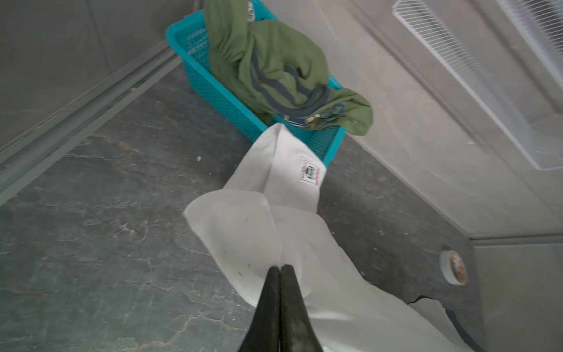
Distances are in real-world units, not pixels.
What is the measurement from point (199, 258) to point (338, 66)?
1.678 ft

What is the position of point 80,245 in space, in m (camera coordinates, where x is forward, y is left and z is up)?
(0.265, 0.270, -0.096)

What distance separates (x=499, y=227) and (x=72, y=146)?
1167mm

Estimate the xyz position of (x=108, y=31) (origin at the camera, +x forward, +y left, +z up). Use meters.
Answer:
(0.336, 0.296, 0.220)

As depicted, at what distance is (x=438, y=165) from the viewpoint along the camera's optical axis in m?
0.60

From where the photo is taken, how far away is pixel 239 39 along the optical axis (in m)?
0.38

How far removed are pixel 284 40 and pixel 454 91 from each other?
403 mm

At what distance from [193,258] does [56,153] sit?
24.3 centimetres

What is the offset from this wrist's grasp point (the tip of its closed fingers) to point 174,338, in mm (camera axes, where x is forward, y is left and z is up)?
(182, 149, -171)

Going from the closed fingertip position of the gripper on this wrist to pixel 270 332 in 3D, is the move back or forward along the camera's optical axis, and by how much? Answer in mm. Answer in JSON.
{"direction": "back", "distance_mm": 32}

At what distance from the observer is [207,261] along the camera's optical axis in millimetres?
325

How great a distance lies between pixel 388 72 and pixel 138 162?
0.56 meters

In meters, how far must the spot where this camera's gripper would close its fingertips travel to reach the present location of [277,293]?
0.02

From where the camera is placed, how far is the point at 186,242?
321 millimetres

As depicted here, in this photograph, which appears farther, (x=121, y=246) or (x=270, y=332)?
(x=121, y=246)

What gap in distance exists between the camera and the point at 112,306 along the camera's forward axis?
0.26m

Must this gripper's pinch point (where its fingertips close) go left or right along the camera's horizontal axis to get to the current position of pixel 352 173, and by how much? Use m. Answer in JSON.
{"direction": "right", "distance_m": 0.204}

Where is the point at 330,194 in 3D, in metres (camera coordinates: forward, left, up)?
(0.497, -0.126, -0.059)

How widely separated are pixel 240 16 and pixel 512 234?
41.45 inches

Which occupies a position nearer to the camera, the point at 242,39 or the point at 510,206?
the point at 242,39

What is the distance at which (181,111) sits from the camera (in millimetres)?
390

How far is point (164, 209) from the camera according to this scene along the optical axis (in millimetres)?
322

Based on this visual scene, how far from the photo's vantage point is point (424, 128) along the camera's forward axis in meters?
0.54

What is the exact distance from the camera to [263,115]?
464mm

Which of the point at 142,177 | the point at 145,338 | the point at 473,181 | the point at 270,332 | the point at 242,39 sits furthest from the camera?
the point at 473,181

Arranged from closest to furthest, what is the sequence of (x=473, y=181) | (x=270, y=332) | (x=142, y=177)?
(x=270, y=332) → (x=142, y=177) → (x=473, y=181)

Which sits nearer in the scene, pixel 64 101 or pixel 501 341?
pixel 64 101
